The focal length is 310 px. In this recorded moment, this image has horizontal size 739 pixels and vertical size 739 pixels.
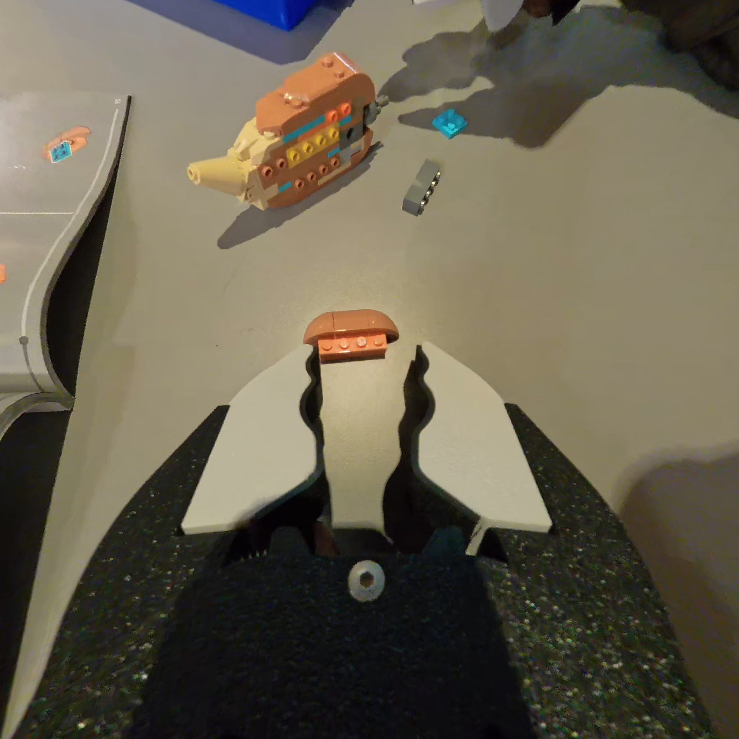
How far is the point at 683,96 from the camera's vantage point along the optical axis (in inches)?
8.80

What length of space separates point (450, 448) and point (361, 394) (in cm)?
7.6

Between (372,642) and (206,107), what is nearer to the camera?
(372,642)

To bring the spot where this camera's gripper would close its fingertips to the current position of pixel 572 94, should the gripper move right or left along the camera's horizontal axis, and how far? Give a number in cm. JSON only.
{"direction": "right", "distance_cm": 14.2}

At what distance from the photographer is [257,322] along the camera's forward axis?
0.155 meters

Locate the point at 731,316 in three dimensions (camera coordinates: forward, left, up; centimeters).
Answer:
(17.7, -20.6, 3.0)

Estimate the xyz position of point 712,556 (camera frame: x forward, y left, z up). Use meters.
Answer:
(0.141, -0.156, -0.085)

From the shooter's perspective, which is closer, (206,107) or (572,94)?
(206,107)

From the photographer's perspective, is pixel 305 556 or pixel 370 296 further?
pixel 370 296

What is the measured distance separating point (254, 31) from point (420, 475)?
0.988ft

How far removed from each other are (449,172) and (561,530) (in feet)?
0.656

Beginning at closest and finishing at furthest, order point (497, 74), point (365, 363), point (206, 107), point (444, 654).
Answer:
1. point (444, 654)
2. point (365, 363)
3. point (206, 107)
4. point (497, 74)

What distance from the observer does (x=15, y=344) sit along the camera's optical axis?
123 millimetres

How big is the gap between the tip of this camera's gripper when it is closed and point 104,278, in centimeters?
13.7

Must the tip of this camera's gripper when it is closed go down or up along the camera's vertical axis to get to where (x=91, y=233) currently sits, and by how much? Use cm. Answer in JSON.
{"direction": "up", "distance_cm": 6.1}

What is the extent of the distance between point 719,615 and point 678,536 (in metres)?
0.033

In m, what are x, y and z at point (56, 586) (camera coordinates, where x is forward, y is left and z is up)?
(0.119, 0.120, -0.083)

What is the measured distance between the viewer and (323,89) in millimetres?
135

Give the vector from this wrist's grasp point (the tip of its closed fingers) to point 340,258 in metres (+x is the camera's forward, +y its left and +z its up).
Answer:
(0.024, 0.015, 0.051)

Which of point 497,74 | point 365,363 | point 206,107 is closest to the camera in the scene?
point 365,363

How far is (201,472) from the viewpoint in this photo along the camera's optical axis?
0.237 feet

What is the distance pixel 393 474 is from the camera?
140mm

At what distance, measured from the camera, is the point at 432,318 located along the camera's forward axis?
16.3cm

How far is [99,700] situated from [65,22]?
0.347 meters

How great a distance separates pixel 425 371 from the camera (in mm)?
109

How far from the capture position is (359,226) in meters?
0.175

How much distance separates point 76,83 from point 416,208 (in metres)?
0.218
